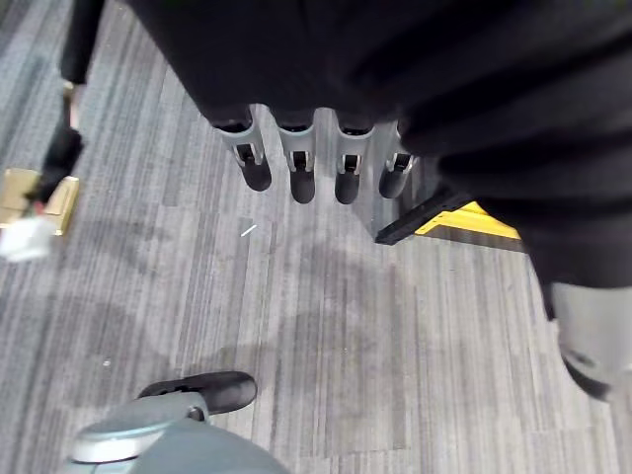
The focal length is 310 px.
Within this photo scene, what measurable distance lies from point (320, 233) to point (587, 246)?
0.641 m

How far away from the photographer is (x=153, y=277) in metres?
0.573

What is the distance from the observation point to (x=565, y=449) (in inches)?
30.57

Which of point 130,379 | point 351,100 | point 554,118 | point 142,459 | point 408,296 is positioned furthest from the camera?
point 408,296

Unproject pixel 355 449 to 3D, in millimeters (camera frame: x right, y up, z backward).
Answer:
(66, -390, -616)

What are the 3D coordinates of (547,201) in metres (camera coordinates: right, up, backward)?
(0.046, 0.011, -0.064)

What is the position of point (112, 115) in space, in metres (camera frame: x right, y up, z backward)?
(-0.426, 0.281, -0.624)

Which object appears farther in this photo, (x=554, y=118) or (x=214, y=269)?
(x=214, y=269)

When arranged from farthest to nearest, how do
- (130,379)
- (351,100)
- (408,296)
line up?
(408,296) > (130,379) > (351,100)

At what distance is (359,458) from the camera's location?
0.614m

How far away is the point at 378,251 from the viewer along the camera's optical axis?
2.411ft

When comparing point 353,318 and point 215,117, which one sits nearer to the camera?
point 215,117

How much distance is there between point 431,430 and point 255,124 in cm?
74.9

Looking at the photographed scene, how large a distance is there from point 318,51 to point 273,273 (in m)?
0.589

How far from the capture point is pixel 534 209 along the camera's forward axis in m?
0.067

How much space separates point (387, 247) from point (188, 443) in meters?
0.602

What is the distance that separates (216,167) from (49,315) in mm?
397

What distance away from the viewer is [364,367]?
658mm

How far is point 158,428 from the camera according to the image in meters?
0.249

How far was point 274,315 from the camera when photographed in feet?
2.039

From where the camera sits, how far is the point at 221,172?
0.662 m

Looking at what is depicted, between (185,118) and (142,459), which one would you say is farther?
(185,118)

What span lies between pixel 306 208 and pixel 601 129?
659mm
